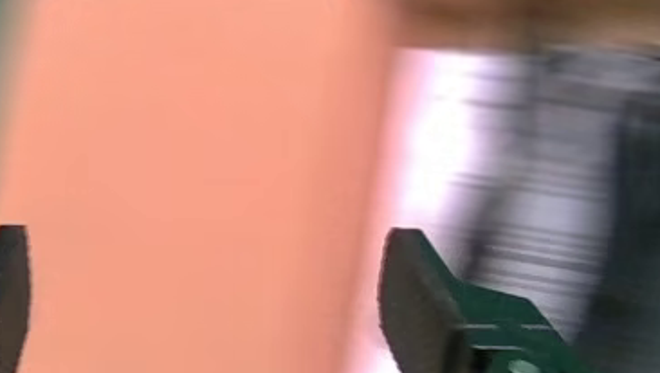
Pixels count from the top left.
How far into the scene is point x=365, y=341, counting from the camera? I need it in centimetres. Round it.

about 38cm

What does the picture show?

A large, blurred orange-pink surface fills the left side, with dark gripper fingers at the lower edges and a blurry grey and white background with dark lines on the right.

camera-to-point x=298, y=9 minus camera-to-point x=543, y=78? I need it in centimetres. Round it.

about 7cm

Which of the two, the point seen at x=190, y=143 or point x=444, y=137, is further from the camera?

the point seen at x=190, y=143

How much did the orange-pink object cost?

I can't tell its price from the photo.

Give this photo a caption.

A blurry close-up of a smooth orange-pink surface between dark gripper fingers.

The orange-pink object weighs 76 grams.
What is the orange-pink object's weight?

76 grams

